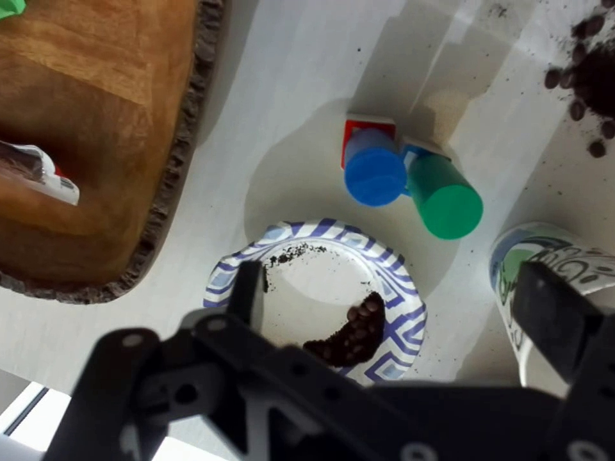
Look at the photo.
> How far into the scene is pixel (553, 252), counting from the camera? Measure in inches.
10.2 inches.
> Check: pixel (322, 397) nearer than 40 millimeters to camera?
No.
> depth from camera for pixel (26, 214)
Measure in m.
0.315 meters.
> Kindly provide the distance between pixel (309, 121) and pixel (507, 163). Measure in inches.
5.1 inches.
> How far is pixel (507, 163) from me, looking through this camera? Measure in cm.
30.5 centimeters.
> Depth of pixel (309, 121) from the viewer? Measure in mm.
304 millimeters.
